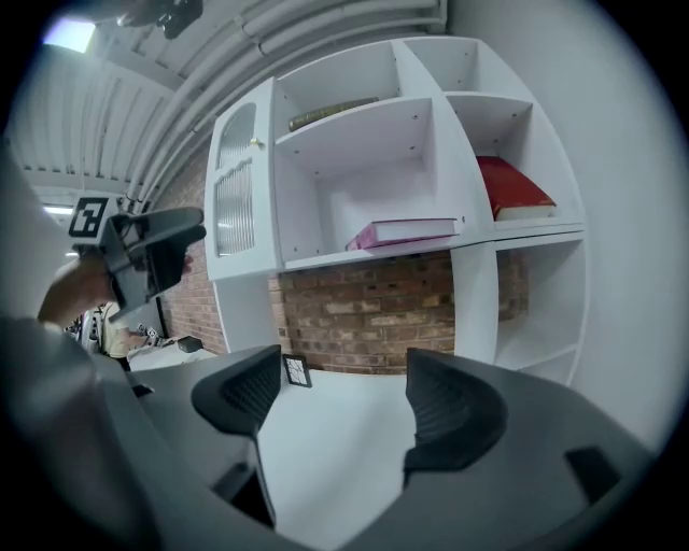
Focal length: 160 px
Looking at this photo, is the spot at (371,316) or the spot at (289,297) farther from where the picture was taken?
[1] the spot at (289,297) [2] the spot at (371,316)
1
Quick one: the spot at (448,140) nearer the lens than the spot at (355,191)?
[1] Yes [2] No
1
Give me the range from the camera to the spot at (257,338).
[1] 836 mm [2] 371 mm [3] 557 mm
3
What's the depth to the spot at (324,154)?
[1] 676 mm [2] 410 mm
2
